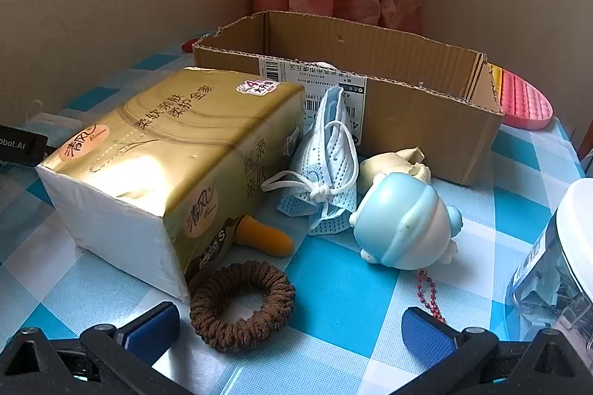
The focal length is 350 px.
The distance from the brown scrunchie @ (232, 279) to the cardboard box @ (414, 90) is 0.152 m.
The brown scrunchie measures 0.046 m across.
The range from the camera to the brown scrunchie is 0.153 m.
From where the picture was taken, the cardboard box @ (414, 90) is about 0.189 m away.
